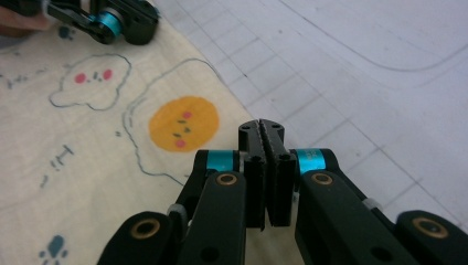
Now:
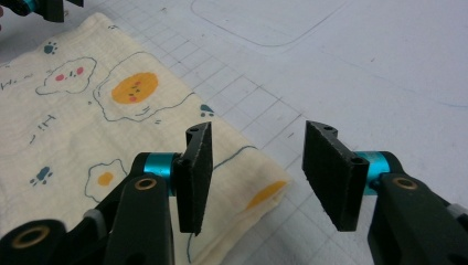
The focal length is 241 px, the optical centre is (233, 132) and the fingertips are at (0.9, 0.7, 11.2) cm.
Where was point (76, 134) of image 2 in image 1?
[101, 185]
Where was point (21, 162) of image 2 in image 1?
[29, 221]
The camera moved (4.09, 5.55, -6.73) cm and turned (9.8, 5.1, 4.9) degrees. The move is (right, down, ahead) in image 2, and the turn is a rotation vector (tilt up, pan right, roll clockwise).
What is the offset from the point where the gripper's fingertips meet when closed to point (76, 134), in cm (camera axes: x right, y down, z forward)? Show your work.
Same point in image 1: (101, 185)
Lens distortion: small
Without the rotation = (101, 185) rotated by (-9.8, -5.1, -4.9) degrees = (70, 249)
Disparity in y = 249 - 134 = 115 px
Pixels from centre = 249 - 132 = 117 px
Depth = (focal length * move down - pixels from centre * move ahead) / disparity = (241 * 5.55 - 117 * (-6.73)) / 115 = (1337.55 - (-787.41)) / 115 = 2124.96 / 115 = 18.5 cm
Right of the camera: about -12.2 cm
Down from the camera: about 0.2 cm
From the fingertips = (right, down, depth) - fingertips = (-12.2, 0.2, 18.5) - (0.9, 0.7, 11.2) = (-13.1, -0.5, 7.3) cm
Is that point where the fingertips would close? no
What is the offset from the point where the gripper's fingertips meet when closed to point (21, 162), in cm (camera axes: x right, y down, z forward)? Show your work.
Same point in image 1: (29, 221)
Lens distortion: small
Without the rotation = (29, 221) rotated by (-9.8, -5.1, -4.9) degrees = (-22, 305)
Disparity in y = 305 - 162 = 143 px
Pixels from centre = 305 - 132 = 173 px
Depth = (focal length * move down - pixels from centre * move ahead) / disparity = (241 * 5.55 - 173 * (-6.73)) / 143 = (1337.55 - (-1164.29)) / 143 = 2501.84 / 143 = 17.5 cm
Right of the camera: about -15.6 cm
Down from the camera: about 2.3 cm
From the fingertips = (right, down, depth) - fingertips = (-15.6, 2.3, 17.5) - (0.9, 0.7, 11.2) = (-16.5, 1.6, 6.3) cm
Is that point where the fingertips would close? no
